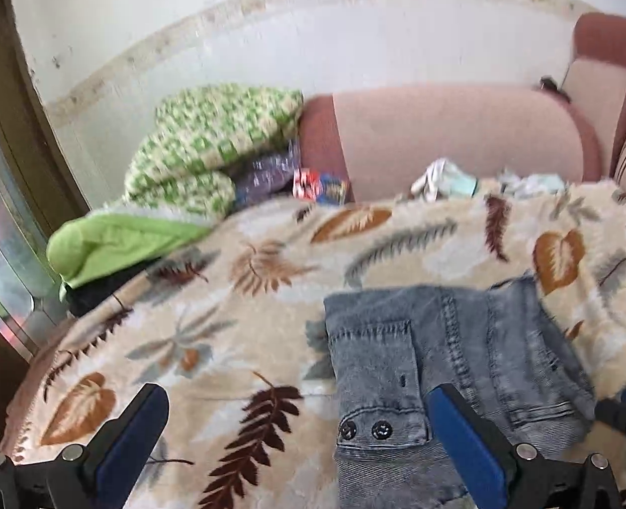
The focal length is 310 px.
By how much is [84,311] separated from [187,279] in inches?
8.91

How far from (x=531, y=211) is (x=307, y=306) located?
0.455 metres

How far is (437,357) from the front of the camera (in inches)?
9.63

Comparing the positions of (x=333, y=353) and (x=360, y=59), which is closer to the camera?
(x=333, y=353)

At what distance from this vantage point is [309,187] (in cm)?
64.8

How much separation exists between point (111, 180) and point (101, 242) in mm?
649

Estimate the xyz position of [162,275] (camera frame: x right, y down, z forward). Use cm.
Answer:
(-28.0, 3.4, 52.5)

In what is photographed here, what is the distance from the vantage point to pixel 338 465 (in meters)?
0.188

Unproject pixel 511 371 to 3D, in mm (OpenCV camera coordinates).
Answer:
(180, 97, 221)

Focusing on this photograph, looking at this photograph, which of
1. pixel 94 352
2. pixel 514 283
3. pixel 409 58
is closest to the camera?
pixel 514 283

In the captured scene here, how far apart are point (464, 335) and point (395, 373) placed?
0.073 m

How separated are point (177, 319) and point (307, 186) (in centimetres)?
37.9

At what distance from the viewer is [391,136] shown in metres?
0.597

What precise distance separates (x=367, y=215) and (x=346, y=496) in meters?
0.481

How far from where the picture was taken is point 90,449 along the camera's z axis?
5.4 cm

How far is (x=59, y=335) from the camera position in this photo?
17.42 inches

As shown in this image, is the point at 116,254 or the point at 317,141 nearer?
the point at 116,254

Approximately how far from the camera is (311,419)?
0.259 meters

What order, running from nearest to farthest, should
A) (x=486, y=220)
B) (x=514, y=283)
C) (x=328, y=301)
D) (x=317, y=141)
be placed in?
1. (x=514, y=283)
2. (x=328, y=301)
3. (x=486, y=220)
4. (x=317, y=141)

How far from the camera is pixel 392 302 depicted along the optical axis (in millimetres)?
296

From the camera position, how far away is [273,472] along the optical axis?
218 mm

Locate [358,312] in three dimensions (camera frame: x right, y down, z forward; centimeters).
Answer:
(4.6, 5.7, 30.2)

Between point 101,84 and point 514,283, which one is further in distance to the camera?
point 101,84
